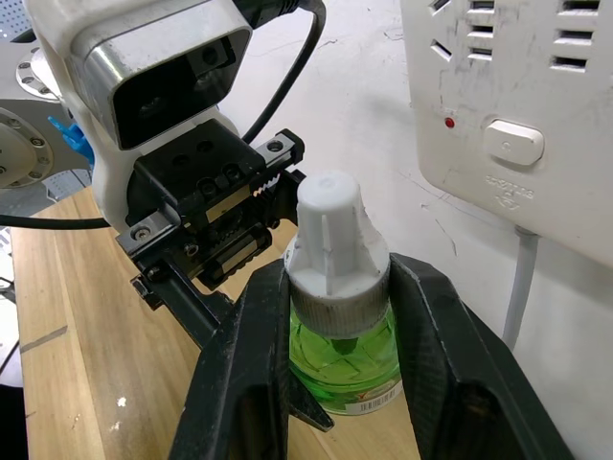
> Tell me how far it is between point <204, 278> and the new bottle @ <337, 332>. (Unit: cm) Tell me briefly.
The new bottle @ <337, 332> lies at a distance from point <204, 278> of about 7.6 cm.
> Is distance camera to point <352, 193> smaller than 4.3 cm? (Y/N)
N
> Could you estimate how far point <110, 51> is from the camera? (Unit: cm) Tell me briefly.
In this image, the depth of point <110, 51> is roughly 7.9 cm.
